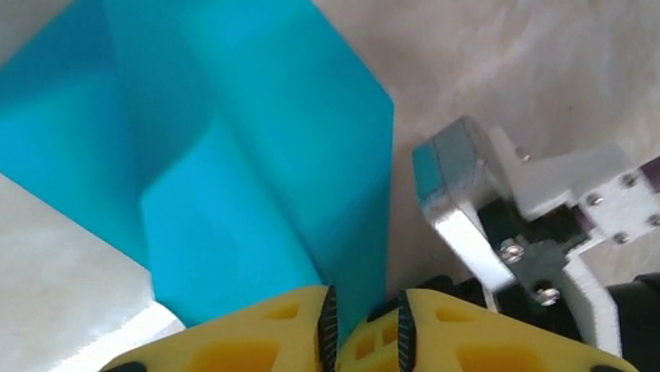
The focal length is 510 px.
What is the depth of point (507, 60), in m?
0.24
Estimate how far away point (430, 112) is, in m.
0.21
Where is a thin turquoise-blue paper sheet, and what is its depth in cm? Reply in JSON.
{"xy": [189, 113], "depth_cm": 15.5}
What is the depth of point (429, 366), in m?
0.07
